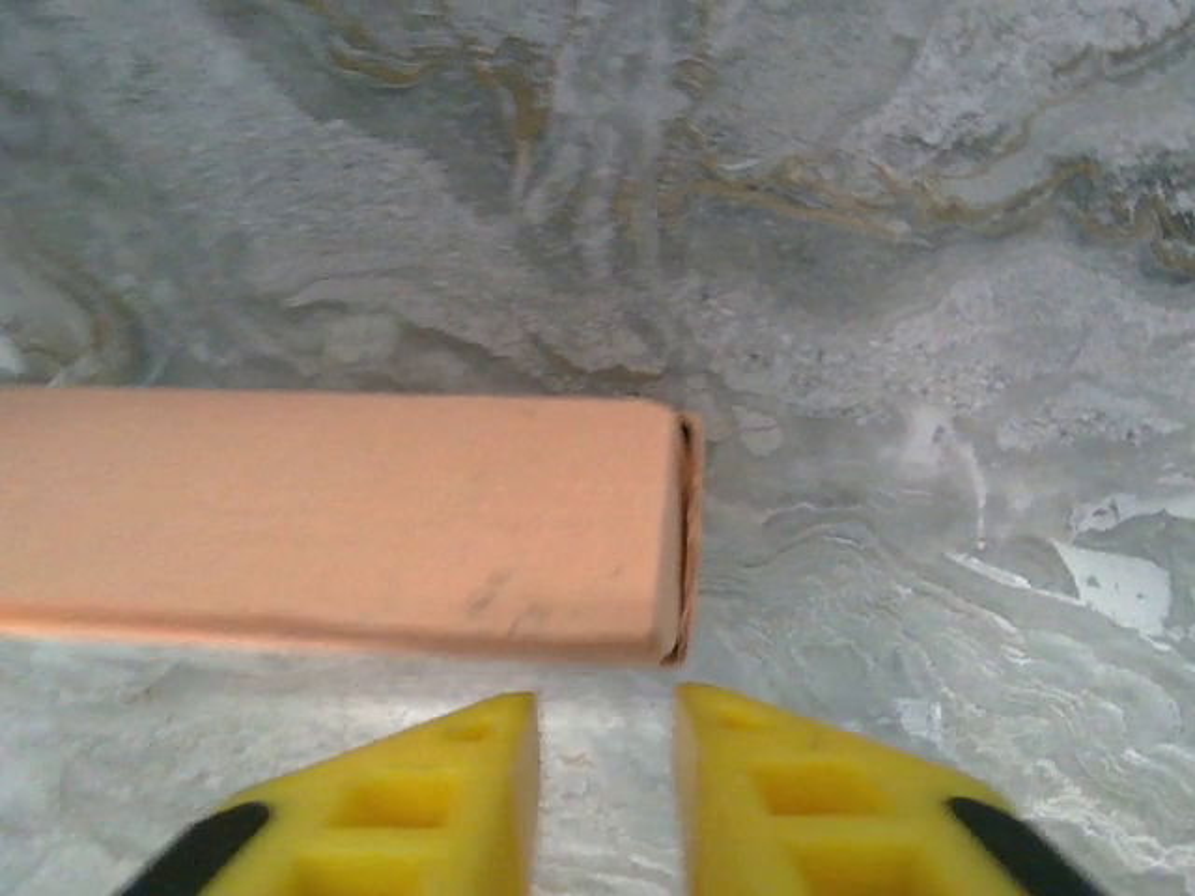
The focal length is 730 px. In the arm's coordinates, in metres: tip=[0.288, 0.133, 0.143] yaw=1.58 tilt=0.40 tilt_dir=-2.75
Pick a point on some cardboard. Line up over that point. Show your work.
Cardboard: at (492, 527)
Where the gripper would land: (670, 534)
Error right in the picture ≈ -0.019 m
Error up in the picture ≈ 0.023 m
Picture right, in the arm's axes = (cos(yaw), sin(yaw)) = (cos(1.58), sin(1.58)) = (-0.009, 1.000)
Picture up, in the arm's axes = (-sin(yaw), cos(yaw)) = (-1.000, -0.009)
Move = error right × picture right + error up × picture up = -0.019 × (-0.009, 1.000) + 0.023 × (-1.000, -0.009) = (-0.023, -0.019) m
New position = tip + move = (0.288, 0.133) + (-0.023, -0.019) = (0.265, 0.114) m
Length of the move = √((-0.023)² + (-0.019)²) = 0.030 m
Lined up before moving (within 0.02 m)? 0.030 ≥ 0.02, so no
